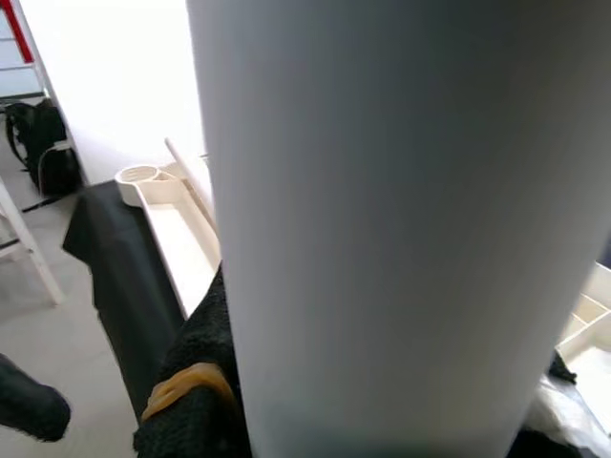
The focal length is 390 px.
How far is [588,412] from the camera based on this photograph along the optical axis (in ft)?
0.202

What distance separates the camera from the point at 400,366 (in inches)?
2.15

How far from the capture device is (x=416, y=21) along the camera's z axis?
0.038m

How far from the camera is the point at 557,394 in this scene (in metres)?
0.064

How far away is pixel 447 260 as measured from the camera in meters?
0.047

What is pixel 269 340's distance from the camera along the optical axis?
2.35 inches

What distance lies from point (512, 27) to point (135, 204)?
501 mm

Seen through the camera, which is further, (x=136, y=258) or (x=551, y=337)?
(x=136, y=258)

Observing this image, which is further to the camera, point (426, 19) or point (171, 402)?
point (171, 402)

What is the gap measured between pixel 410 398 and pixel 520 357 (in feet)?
0.057

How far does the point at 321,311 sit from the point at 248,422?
26mm

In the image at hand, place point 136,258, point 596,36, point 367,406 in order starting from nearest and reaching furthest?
point 596,36, point 367,406, point 136,258

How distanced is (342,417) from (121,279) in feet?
1.249

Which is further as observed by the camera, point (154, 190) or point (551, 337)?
point (154, 190)

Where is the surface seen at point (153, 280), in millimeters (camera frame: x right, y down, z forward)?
(-149, 57, 379)

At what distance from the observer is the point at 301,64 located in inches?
1.64

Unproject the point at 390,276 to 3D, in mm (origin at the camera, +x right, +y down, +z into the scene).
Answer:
(11, 7, 49)

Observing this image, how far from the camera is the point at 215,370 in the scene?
63mm

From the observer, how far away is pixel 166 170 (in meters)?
0.514

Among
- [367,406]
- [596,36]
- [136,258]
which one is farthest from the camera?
[136,258]

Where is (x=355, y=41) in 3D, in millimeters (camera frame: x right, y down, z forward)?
(5, -19, 39)

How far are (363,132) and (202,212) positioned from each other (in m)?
0.430
